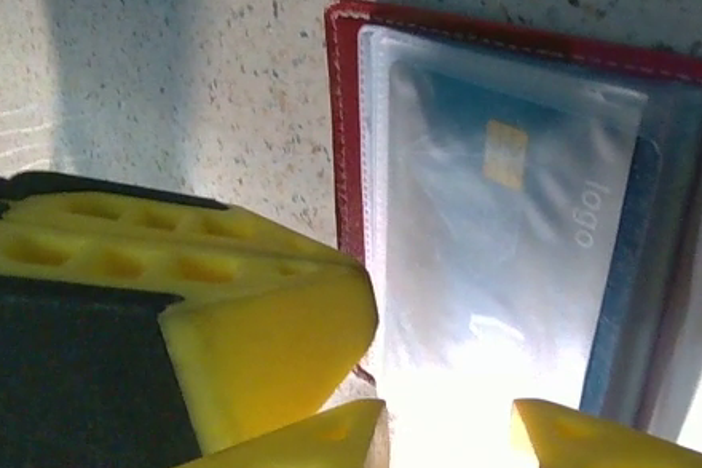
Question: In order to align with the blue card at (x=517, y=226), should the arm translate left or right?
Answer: Easy: right.

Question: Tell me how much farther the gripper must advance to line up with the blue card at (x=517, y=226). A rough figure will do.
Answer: About 3 cm.

